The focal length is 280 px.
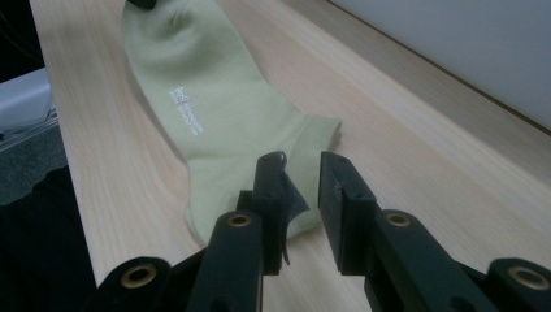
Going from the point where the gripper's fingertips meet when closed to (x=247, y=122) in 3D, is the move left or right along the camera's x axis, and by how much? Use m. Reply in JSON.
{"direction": "left", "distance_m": 0.027}

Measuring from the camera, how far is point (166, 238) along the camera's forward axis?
0.492ft

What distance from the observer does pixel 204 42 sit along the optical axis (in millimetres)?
210

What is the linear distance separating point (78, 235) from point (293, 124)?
222 millimetres

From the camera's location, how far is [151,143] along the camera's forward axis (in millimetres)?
188

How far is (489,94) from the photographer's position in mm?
174

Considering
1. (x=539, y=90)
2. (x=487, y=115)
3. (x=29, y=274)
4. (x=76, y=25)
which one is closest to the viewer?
(x=539, y=90)

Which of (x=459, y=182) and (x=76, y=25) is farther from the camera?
(x=76, y=25)

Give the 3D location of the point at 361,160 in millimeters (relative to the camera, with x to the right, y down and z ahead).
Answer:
(51, 3, 164)

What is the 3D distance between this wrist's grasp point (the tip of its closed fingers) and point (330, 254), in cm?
5.1

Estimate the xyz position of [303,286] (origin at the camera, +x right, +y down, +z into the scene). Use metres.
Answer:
(0.013, 0.060, 0.130)

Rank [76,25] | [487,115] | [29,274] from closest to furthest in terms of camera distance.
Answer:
[487,115], [29,274], [76,25]

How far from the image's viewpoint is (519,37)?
5.55 inches

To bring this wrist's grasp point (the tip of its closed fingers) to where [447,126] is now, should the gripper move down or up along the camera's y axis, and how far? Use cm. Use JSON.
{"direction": "up", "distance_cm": 2.4}

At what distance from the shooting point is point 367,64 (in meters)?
0.210

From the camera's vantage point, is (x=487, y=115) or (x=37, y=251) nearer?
(x=487, y=115)

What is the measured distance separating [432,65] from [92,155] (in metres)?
0.243

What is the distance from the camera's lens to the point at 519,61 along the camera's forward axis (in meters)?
0.147

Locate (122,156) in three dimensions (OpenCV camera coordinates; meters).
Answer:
(-0.100, 0.001, 0.184)

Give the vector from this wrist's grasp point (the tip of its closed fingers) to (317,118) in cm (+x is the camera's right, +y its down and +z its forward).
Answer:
(1.8, -3.0, 6.6)

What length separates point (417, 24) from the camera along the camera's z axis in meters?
0.188

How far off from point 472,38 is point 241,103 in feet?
0.479

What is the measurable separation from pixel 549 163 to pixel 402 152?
75 millimetres

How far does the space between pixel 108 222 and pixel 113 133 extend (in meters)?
0.068

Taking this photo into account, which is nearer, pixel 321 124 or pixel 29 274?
pixel 321 124

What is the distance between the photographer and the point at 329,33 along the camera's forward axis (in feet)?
0.774

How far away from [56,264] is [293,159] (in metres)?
0.231
